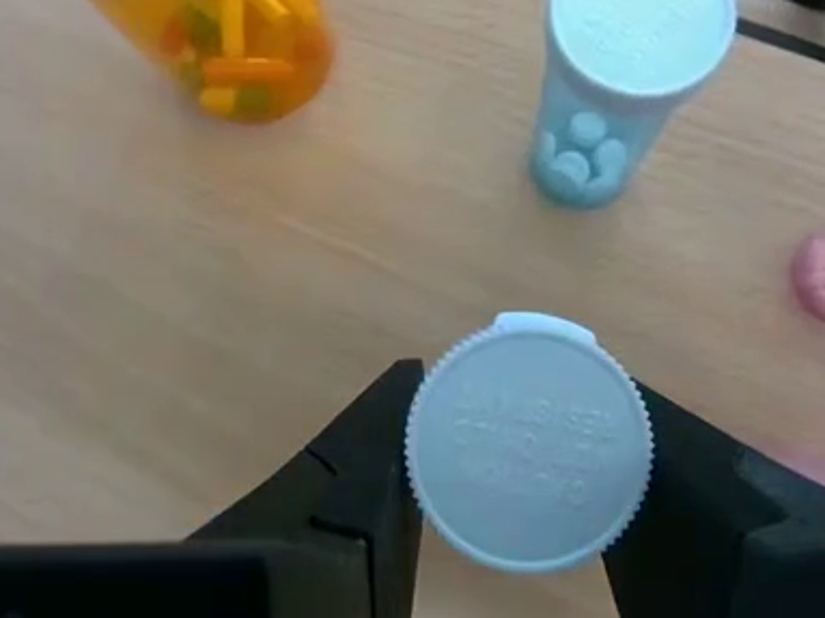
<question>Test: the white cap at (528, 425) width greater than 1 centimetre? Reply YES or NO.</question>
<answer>YES</answer>
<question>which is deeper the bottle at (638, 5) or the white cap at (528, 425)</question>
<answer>the bottle</answer>
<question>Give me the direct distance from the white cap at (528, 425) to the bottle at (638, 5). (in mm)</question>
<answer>62 millimetres</answer>
